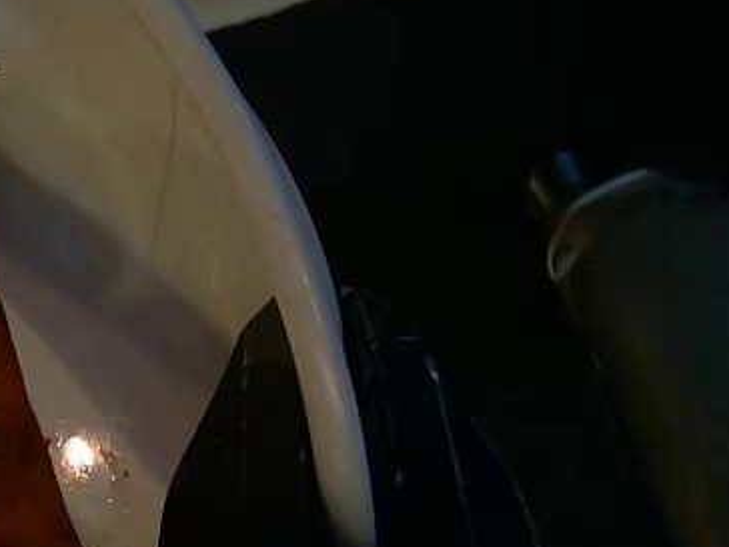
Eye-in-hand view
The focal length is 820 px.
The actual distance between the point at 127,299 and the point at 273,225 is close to 0.06 m.
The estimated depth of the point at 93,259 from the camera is 0.13 m.
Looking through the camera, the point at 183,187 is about 0.11 m away.
